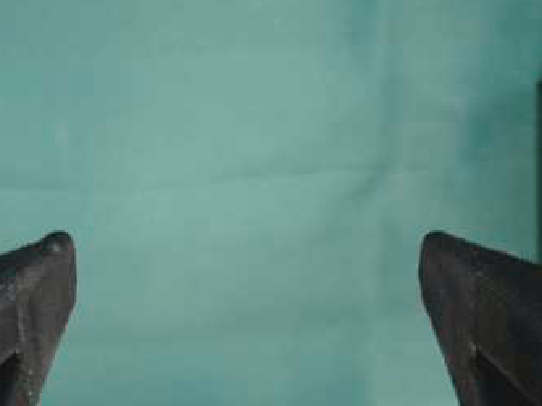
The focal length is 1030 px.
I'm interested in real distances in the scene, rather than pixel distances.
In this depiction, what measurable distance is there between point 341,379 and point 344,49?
17.7 cm

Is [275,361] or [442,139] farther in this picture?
[275,361]

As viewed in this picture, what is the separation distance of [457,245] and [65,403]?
400 mm

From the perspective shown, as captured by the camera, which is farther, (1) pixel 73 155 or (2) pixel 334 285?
(2) pixel 334 285

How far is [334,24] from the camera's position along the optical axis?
0.420 metres

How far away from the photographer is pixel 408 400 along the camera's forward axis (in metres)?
0.526

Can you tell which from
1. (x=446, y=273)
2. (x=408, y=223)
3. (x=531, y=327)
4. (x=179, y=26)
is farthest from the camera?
(x=408, y=223)

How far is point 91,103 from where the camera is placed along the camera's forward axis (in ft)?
1.404

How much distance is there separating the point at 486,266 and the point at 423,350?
0.382m

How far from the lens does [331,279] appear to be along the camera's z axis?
1.600 ft

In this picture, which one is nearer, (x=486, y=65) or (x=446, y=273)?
(x=446, y=273)

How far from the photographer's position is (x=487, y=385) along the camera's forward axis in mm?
139

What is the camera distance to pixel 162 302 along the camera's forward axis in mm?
487

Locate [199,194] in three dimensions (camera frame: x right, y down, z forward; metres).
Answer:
(-0.032, -0.004, 0.458)

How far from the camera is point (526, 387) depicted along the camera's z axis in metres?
0.118

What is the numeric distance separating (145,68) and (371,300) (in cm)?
16.1

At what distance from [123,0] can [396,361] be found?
228mm

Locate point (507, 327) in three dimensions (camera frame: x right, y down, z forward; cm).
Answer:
(2.8, 1.5, 12.3)

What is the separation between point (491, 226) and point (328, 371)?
10.9cm

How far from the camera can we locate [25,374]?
5.64 inches

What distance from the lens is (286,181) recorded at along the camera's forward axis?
45.9 cm

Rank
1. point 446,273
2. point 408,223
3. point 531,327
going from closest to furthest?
point 531,327
point 446,273
point 408,223

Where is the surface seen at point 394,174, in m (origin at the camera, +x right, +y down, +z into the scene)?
(0.055, -0.013, 0.461)
